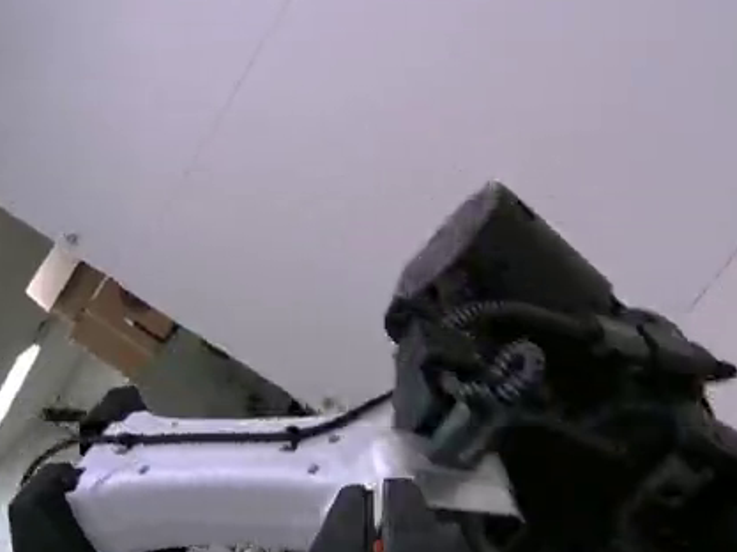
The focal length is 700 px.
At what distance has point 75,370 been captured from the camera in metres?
4.42

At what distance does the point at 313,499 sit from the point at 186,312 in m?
0.62

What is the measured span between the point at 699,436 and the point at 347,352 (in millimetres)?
730

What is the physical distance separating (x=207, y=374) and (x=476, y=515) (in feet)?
6.49

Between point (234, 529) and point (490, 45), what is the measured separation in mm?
617

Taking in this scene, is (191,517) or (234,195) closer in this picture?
(191,517)

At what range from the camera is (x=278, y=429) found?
0.35m

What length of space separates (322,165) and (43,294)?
2582 millimetres

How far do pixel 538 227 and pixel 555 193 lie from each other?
597 millimetres

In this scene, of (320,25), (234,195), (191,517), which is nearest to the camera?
(191,517)

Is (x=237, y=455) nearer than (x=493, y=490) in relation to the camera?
No

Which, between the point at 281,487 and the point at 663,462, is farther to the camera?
the point at 281,487

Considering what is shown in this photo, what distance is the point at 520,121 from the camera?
0.80 m

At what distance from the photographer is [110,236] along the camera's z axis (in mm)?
880

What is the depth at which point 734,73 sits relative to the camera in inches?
29.97

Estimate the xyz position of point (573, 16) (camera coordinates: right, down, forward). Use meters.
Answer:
(0.229, -0.290, 0.764)

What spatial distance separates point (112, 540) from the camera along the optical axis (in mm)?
363

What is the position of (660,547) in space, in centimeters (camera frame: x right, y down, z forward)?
(7.3, 6.8, 17.2)

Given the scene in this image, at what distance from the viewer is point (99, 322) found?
2.93m

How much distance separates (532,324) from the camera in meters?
0.21

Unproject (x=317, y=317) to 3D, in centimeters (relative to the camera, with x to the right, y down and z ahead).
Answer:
(-6.5, 5.2, 88.1)

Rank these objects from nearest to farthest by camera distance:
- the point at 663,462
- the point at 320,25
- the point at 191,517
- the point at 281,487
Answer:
the point at 663,462 → the point at 281,487 → the point at 191,517 → the point at 320,25

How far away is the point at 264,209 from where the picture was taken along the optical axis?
0.85 m
